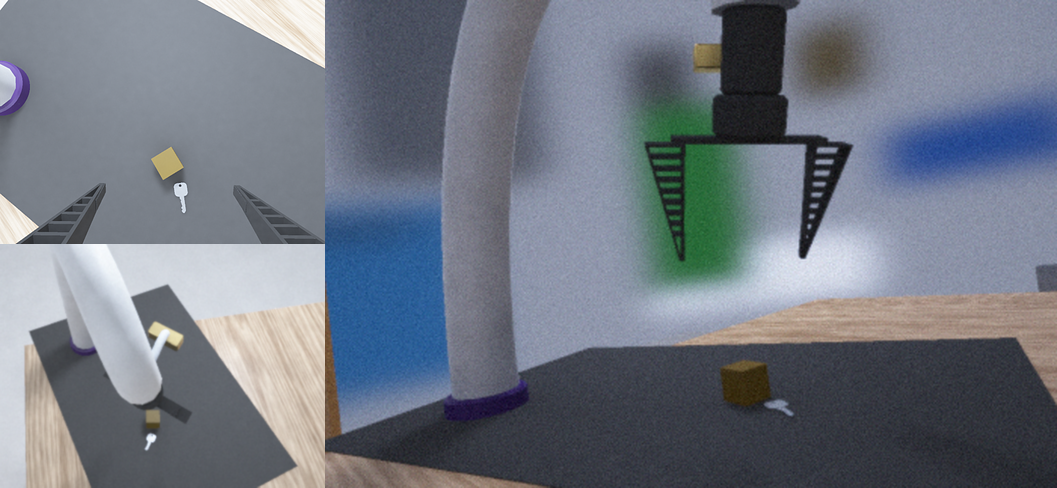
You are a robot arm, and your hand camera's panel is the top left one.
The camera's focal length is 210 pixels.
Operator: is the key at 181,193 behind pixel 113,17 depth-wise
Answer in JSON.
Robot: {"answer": false}
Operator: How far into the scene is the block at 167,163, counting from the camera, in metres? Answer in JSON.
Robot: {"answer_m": 0.287}
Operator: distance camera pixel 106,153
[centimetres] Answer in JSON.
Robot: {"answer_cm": 32.9}
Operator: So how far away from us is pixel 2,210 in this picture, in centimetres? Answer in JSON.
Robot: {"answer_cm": 33.1}
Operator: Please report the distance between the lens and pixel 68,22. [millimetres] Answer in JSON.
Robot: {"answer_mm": 371}
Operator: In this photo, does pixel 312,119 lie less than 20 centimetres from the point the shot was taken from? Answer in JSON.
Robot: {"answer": false}
